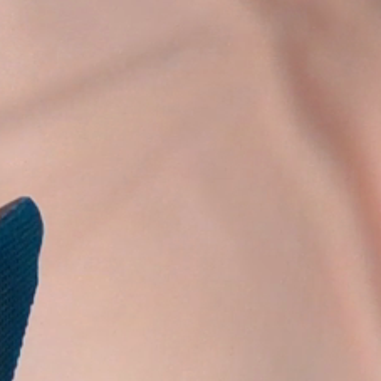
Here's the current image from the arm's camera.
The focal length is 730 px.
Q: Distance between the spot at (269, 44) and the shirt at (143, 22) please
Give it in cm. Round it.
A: Approximately 5 centimetres
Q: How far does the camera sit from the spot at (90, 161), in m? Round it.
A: Approximately 0.31 metres
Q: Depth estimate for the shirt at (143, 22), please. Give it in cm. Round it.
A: Approximately 29 centimetres
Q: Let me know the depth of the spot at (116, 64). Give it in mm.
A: Approximately 294 millimetres
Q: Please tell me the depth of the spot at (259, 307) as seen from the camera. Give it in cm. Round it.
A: Approximately 32 centimetres
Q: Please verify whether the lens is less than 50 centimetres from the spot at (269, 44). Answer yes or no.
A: Yes
